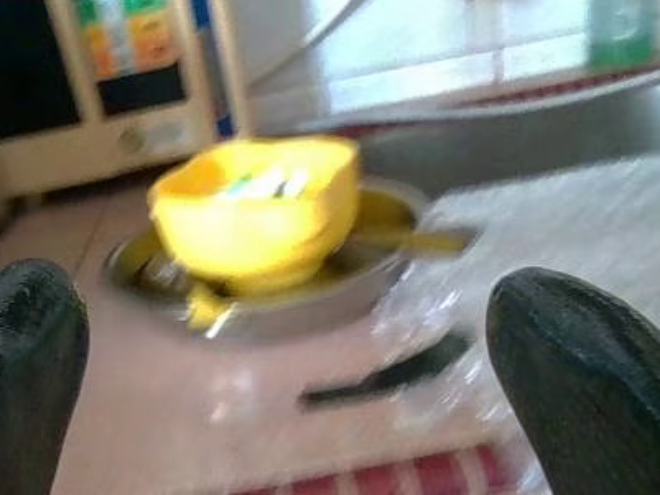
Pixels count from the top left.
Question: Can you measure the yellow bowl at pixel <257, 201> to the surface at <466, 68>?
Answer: approx. 52.5 cm

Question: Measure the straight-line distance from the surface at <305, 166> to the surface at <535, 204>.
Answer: approx. 12.5 cm

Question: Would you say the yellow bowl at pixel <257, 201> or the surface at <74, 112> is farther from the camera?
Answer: the surface at <74, 112>

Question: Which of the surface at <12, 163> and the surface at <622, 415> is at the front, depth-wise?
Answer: the surface at <622, 415>

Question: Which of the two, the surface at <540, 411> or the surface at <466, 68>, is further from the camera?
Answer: the surface at <466, 68>

